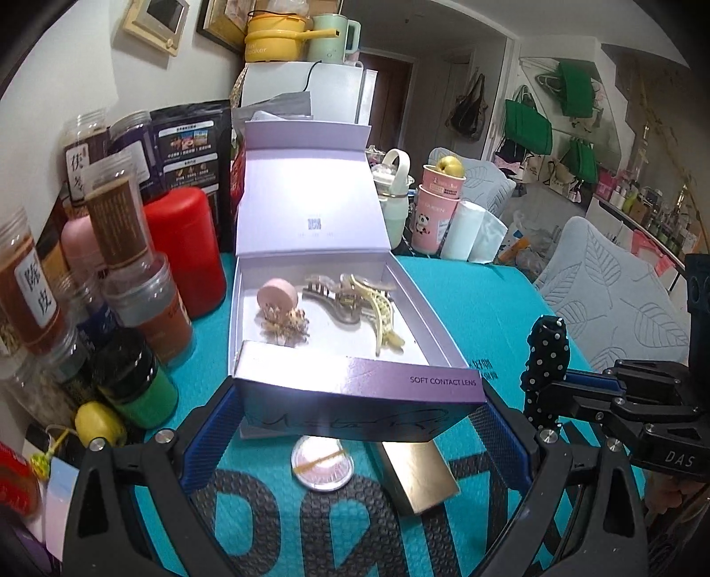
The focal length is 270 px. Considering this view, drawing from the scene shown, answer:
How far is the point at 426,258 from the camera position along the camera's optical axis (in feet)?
1.81

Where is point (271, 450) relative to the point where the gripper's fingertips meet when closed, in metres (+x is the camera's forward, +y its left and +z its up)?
(0.082, 0.074, -0.101)

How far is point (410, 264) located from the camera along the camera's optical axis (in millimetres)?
482

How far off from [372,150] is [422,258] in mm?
532

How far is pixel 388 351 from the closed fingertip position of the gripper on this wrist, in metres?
0.20

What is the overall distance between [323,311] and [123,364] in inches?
10.03

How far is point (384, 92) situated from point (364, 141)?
142.31 inches

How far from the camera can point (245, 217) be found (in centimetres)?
35.9

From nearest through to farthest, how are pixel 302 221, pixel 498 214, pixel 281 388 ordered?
pixel 281 388 < pixel 302 221 < pixel 498 214

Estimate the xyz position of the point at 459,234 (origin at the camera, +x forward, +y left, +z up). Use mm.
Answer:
(510, -214, 134)

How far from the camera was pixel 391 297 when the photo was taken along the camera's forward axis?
38.7 centimetres

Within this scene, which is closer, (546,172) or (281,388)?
(281,388)

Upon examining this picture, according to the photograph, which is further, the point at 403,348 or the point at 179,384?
the point at 403,348

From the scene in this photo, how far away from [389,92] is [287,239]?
3.86 m

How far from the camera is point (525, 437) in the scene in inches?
2.57

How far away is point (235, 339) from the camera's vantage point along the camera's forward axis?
262mm

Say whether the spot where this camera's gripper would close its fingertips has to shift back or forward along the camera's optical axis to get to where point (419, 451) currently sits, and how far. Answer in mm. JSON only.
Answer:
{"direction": "forward", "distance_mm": 65}

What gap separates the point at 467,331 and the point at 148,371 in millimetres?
398

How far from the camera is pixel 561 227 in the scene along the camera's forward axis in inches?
68.72

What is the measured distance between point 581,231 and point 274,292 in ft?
2.18

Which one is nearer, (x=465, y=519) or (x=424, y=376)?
(x=424, y=376)

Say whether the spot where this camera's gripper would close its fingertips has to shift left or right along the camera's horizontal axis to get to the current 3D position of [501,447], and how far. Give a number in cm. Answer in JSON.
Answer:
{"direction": "right", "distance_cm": 5.1}

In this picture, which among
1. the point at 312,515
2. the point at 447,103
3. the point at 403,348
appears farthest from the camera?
the point at 447,103

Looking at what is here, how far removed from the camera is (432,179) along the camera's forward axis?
18.08 inches

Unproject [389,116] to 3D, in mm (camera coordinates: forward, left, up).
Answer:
(3197, -512, 2598)

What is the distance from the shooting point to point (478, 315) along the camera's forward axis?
0.41 meters

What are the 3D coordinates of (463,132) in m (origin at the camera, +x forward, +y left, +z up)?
(1.807, -0.903, 1.389)
